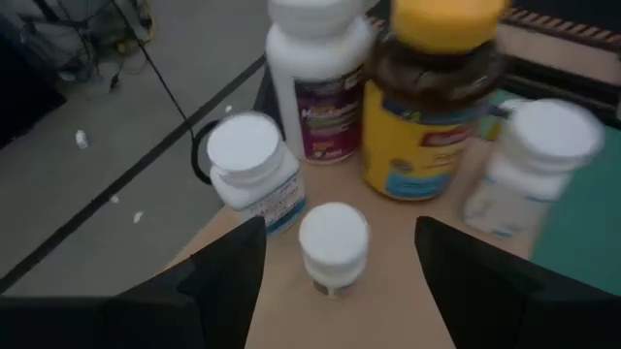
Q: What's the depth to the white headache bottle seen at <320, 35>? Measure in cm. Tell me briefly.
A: The depth is 16.8 cm.
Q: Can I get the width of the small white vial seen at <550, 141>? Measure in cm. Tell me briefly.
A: Just about 4.0 cm.
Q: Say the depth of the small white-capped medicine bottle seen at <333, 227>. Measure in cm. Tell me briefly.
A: Close to 15.3 cm.
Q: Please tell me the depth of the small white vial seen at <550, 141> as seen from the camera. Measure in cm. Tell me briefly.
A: Roughly 15.2 cm.
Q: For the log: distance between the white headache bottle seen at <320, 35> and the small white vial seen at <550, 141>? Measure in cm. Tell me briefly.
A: The distance is about 12.8 cm.
